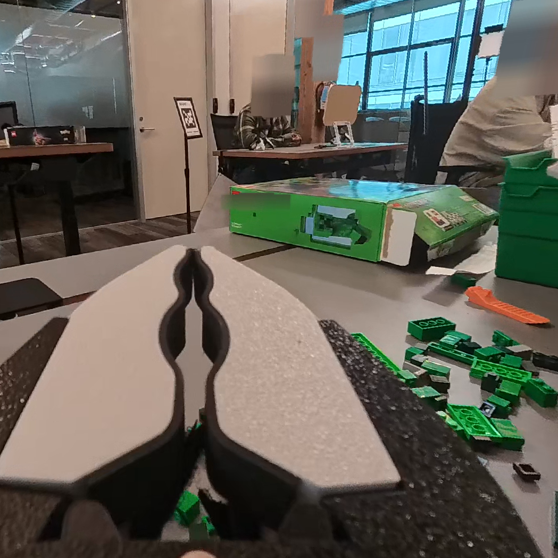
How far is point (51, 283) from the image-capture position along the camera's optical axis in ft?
1.484

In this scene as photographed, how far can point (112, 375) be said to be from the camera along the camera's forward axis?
7.6cm

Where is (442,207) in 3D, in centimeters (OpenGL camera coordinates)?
(19.8, 9.4, -61.4)

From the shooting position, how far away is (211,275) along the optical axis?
0.362 ft

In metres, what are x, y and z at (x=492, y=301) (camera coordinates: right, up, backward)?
(0.187, -0.021, -0.448)

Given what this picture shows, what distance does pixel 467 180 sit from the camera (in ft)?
7.528

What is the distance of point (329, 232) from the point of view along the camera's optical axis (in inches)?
23.70

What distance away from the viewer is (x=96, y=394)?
0.236ft

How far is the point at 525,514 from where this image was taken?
0.705 feet

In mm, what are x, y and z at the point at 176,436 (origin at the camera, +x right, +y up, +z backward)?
(-18, -26, -68)

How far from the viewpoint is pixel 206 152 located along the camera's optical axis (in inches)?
182.96

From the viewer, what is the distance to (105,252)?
1.904 ft
